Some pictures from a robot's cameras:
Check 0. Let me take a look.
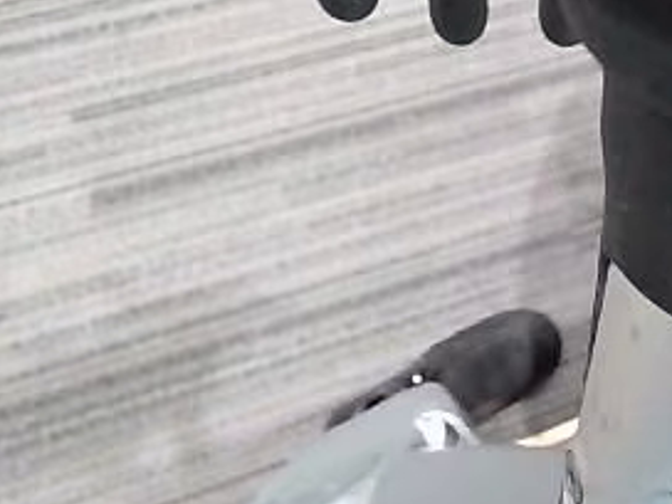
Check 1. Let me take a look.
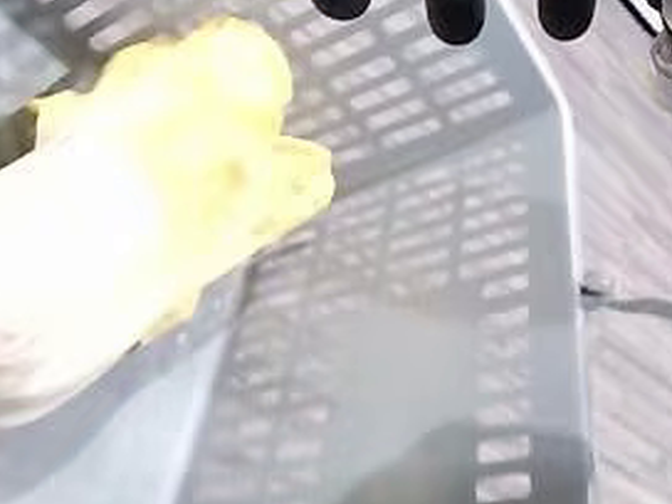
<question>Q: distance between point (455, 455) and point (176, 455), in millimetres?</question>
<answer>Roughly 144 millimetres in a straight line.</answer>
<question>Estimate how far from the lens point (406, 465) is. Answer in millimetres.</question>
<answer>305 millimetres or so.</answer>
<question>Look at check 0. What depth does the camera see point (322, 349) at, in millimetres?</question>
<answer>Estimated at 574 millimetres.</answer>
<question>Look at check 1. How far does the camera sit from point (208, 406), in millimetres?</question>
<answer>I'd estimate 393 millimetres.</answer>
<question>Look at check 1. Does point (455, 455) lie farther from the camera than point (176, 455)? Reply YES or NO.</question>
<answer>NO</answer>
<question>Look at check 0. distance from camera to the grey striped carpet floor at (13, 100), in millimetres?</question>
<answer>The camera is 642 millimetres from the grey striped carpet floor at (13, 100).</answer>
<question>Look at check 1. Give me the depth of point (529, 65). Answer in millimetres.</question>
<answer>Its depth is about 361 millimetres.</answer>
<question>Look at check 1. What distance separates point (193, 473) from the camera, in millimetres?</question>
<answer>373 millimetres from the camera.</answer>
